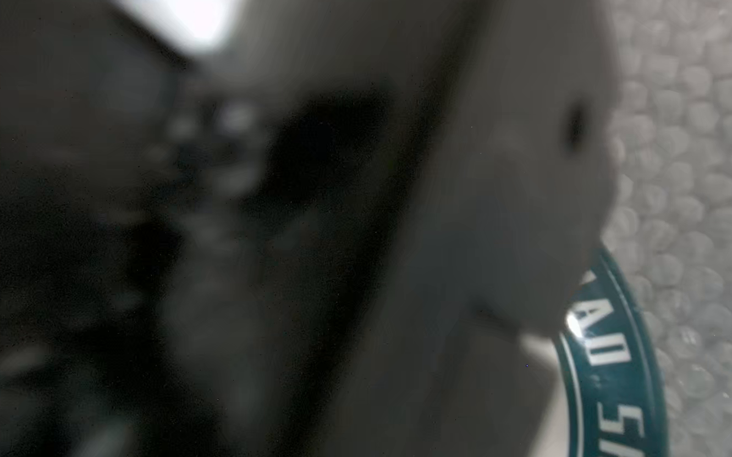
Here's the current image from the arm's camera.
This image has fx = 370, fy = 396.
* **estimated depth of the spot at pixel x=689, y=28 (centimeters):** 11
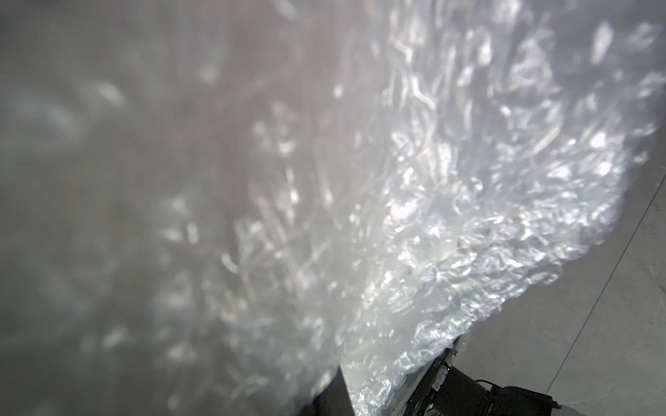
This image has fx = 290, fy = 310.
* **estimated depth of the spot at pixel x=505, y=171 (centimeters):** 8
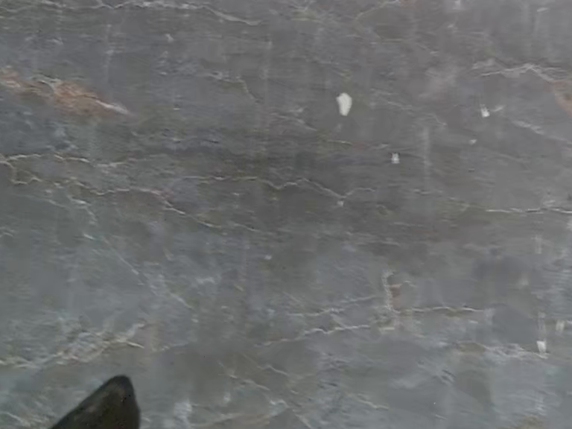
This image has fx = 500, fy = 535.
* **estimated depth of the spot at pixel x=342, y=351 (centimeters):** 21
